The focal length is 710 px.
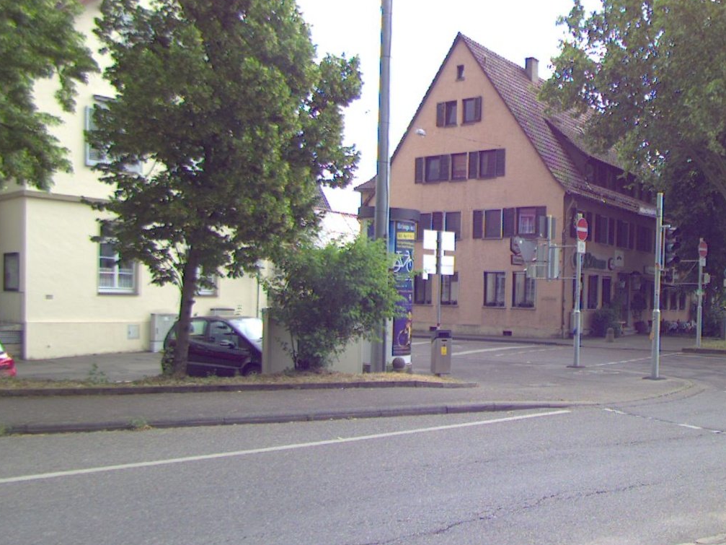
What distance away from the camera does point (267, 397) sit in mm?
9857

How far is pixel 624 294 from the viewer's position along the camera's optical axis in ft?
122

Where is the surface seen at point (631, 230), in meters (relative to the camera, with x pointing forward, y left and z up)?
(37.71, -14.83, 2.30)

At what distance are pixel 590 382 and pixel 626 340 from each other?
1491cm

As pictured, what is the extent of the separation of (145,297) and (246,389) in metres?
14.9

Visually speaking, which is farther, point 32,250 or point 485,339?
point 485,339

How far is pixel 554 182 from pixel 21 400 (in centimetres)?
2633

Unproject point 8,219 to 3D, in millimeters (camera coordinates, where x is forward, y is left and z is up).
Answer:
(23197, 10253, 1461)

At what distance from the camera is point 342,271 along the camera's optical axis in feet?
39.7

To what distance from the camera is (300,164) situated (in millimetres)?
11251

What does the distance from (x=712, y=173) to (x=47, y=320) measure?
2728 cm

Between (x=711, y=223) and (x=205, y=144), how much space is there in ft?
93.7

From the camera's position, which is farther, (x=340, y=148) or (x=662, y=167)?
(x=662, y=167)

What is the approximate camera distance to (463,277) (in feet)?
115

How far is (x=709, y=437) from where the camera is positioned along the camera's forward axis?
7.77 meters

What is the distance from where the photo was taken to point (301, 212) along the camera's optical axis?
1223 cm

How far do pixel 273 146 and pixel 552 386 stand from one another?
245 inches

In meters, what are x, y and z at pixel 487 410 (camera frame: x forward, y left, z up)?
(9.72, -1.74, -1.85)

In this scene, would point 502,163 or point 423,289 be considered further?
point 423,289

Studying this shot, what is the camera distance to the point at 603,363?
58.5 ft

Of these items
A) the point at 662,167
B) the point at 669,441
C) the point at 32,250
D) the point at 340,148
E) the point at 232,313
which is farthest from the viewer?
the point at 662,167

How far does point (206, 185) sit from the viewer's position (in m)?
10.7

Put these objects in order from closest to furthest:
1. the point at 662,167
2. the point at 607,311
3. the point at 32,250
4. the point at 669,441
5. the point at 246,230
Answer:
the point at 669,441
the point at 246,230
the point at 32,250
the point at 662,167
the point at 607,311
